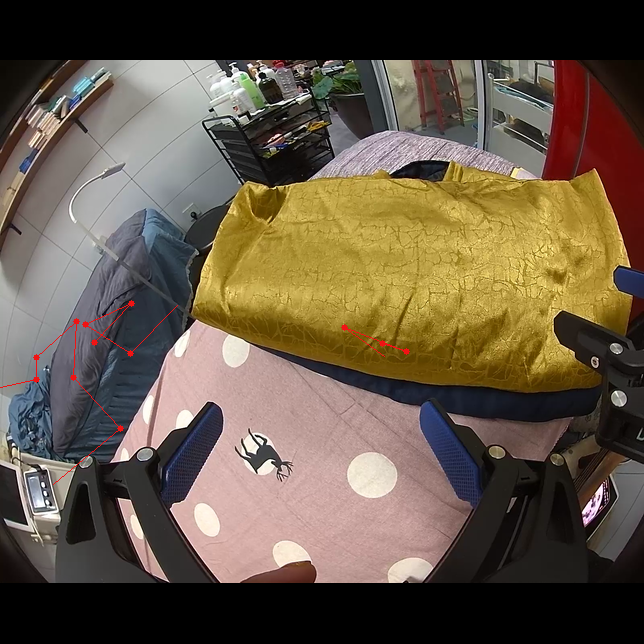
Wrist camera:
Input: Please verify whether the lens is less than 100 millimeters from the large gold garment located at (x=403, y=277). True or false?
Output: false
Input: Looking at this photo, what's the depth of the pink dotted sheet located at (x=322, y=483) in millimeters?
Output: Measured from the camera, the pink dotted sheet located at (x=322, y=483) is 282 millimeters away.
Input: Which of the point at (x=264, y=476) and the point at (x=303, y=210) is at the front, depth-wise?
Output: Comparing the point at (x=264, y=476) and the point at (x=303, y=210), the smaller distance from the camera belongs to the point at (x=303, y=210).
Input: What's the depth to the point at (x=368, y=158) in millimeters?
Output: The distance between the lens and the point at (x=368, y=158) is 410 millimeters.
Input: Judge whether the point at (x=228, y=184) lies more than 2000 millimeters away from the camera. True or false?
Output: false
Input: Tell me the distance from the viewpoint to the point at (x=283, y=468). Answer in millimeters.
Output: The z-distance from the camera to the point at (x=283, y=468) is 309 millimeters.
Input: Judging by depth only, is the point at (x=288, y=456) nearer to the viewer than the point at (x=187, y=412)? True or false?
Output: true
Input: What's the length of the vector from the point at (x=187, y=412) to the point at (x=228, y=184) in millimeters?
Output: The point at (x=228, y=184) lies at a distance from the point at (x=187, y=412) of about 1265 millimeters.
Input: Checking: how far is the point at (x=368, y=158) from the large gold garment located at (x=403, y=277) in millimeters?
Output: As the crow flies, the point at (x=368, y=158) to the large gold garment located at (x=403, y=277) is 382 millimeters.
